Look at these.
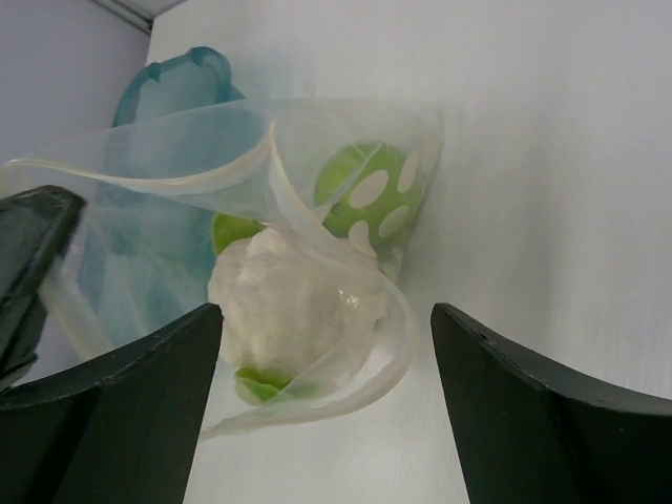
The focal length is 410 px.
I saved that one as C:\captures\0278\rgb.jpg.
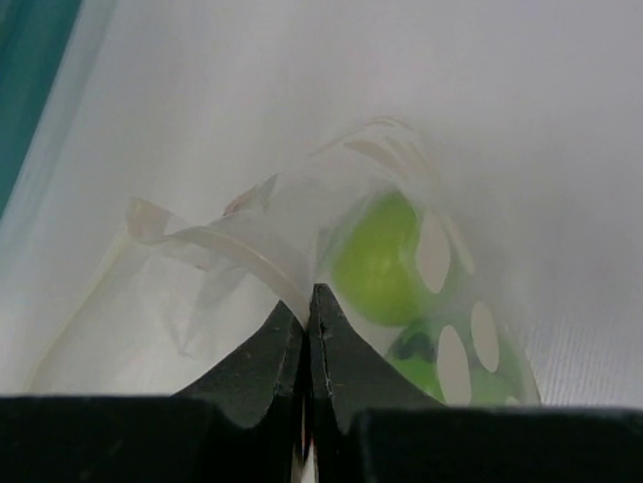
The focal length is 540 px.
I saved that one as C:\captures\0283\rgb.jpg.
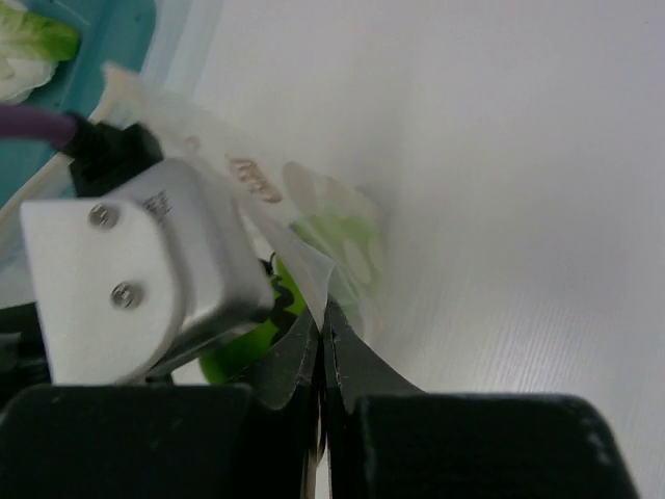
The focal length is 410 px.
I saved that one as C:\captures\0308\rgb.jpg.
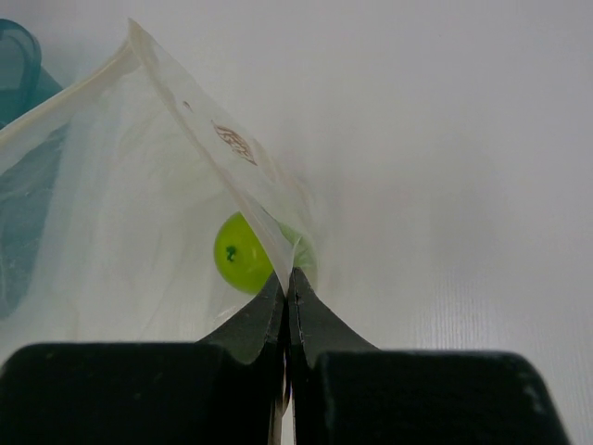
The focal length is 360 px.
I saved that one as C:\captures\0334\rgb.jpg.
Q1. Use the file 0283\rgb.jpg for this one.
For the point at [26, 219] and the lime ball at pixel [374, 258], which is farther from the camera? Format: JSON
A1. {"value": "point at [26, 219]"}

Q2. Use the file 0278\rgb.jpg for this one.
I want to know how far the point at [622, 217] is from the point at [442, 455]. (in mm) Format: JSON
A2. {"value_mm": 203}

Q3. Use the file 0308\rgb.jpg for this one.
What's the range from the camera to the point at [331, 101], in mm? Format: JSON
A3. {"value_mm": 371}

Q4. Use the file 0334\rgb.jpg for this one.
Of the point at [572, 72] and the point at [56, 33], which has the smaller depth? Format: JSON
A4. {"value": "point at [572, 72]"}

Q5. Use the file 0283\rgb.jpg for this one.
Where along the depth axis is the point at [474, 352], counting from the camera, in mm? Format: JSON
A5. {"value_mm": 347}

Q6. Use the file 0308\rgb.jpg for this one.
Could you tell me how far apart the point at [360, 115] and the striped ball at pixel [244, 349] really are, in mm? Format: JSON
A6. {"value_mm": 238}

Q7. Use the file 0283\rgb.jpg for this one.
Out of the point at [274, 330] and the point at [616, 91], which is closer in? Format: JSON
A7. {"value": "point at [274, 330]"}

